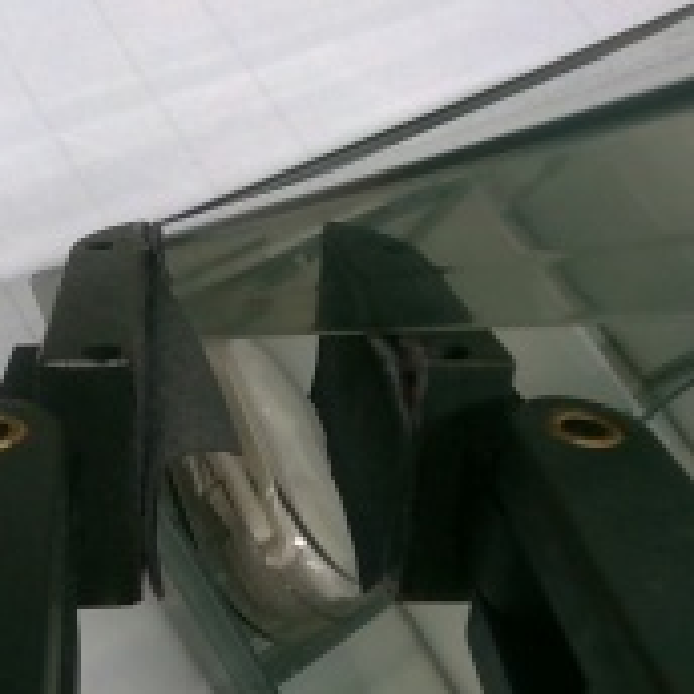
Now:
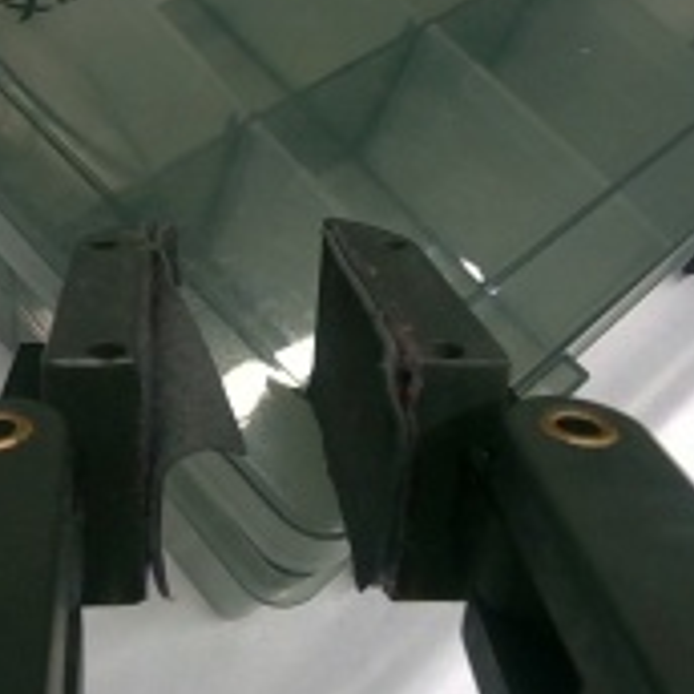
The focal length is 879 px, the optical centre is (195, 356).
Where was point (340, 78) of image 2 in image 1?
hidden
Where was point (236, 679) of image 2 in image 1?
out of view
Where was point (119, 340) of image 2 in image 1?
on the gripper
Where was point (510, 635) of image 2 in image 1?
on the gripper
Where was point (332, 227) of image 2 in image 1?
on the gripper
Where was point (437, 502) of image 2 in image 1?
on the gripper
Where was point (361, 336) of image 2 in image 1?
on the gripper
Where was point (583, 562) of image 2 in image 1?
on the gripper
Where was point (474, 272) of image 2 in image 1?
out of view
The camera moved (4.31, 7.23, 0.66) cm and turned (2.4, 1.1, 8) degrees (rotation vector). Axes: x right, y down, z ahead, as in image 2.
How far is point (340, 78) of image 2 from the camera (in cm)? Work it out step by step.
In image 1: hidden, so can't triangulate
Depth ≈ 16.4 cm
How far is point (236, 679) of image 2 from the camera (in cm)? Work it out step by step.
In image 1: out of view, so can't triangulate
Depth ≈ 14.9 cm
